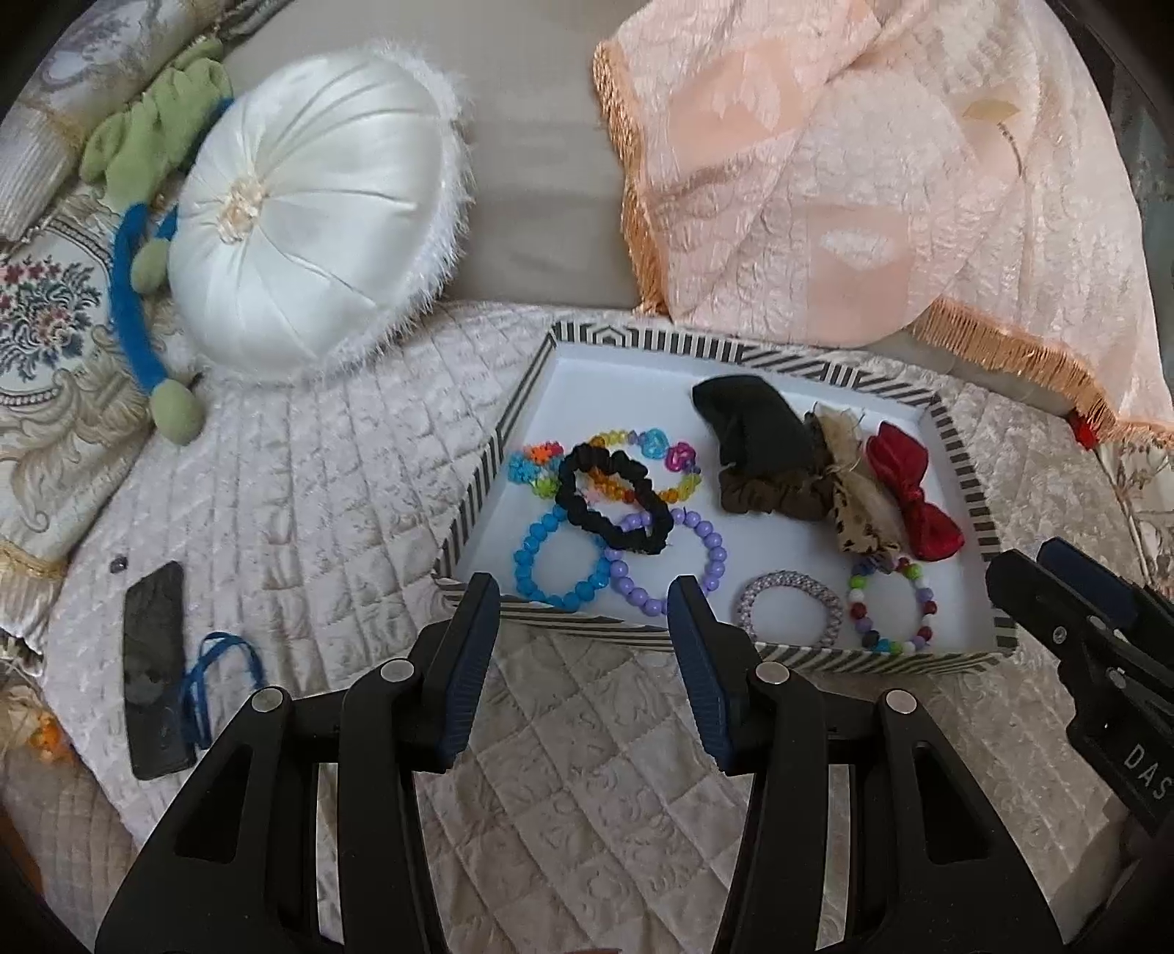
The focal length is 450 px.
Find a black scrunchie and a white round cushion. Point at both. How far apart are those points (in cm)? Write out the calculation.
Black scrunchie: pixel (585, 459), depth ≈ 26.5 cm
White round cushion: pixel (323, 194), depth ≈ 28.0 cm
Difference across the image ≈ 31.8 cm
Depth difference = 28.0 - 26.5 = 1.5 cm
Total distance = sqrt(difference across the image^2 + depth difference^2) = sqrt(31.8^2 + 1.5^2) = 31.8 cm
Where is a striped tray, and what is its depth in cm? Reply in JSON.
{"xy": [621, 352], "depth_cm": 35.0}
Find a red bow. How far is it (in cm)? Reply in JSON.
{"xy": [899, 459], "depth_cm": 26.1}
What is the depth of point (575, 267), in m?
0.446
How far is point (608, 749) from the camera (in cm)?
18.3
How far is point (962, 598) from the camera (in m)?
0.211
